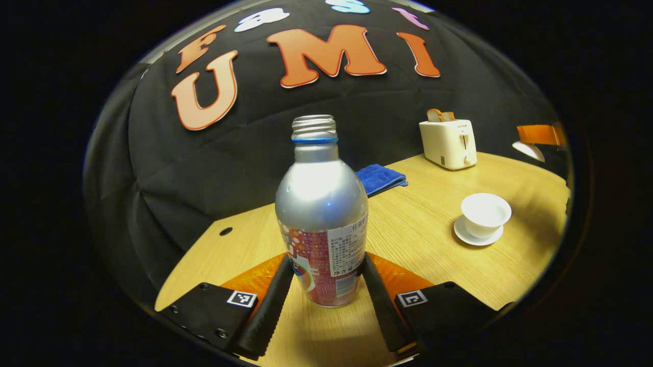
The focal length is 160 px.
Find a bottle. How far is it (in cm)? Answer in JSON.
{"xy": [320, 204], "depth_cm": 7.9}
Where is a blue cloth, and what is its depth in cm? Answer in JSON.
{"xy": [379, 179], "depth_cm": 43.4}
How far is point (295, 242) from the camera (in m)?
0.089
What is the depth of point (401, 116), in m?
0.500
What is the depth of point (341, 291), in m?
0.105
